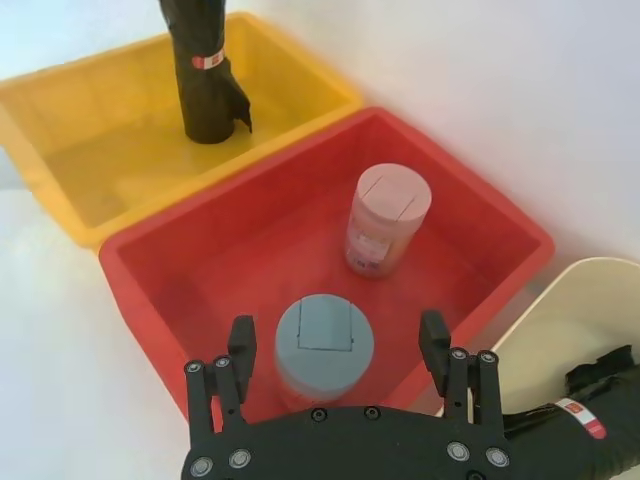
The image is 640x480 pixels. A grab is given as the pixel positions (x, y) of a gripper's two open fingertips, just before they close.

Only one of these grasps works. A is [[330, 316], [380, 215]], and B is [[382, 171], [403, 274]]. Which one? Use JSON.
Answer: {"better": "B", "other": "finger_hits_object"}

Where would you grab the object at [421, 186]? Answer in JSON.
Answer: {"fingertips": [[337, 201], [431, 236]]}

